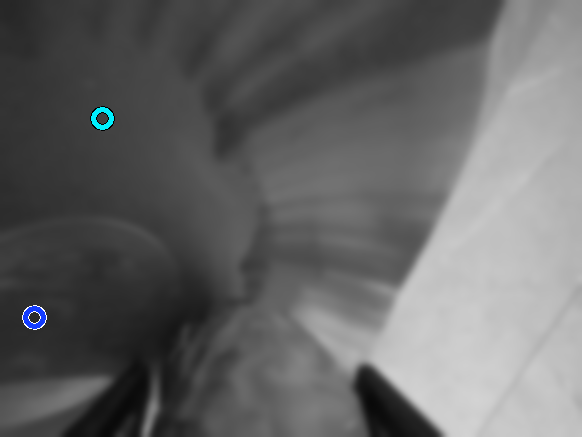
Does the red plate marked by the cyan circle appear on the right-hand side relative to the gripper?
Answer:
no
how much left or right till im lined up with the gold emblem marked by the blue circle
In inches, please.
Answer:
2.1 inches left
